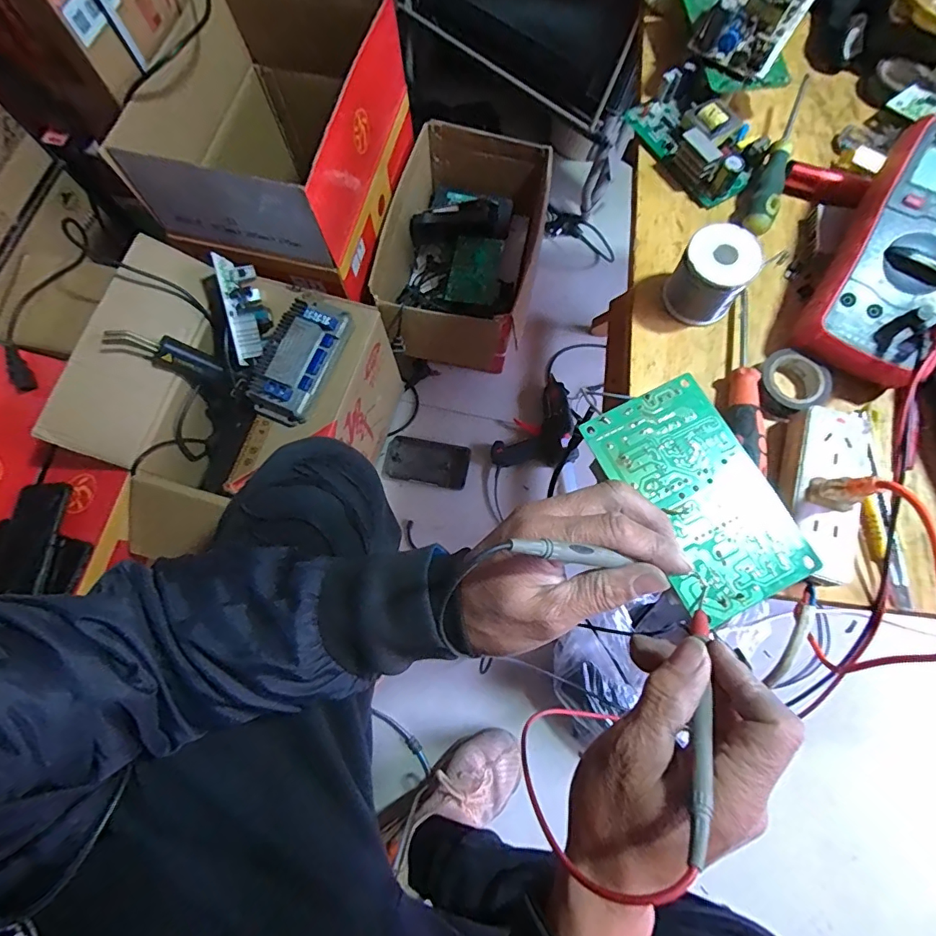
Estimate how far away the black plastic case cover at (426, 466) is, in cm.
93.8
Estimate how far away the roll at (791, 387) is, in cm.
36.5
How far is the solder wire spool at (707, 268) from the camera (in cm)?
37.3
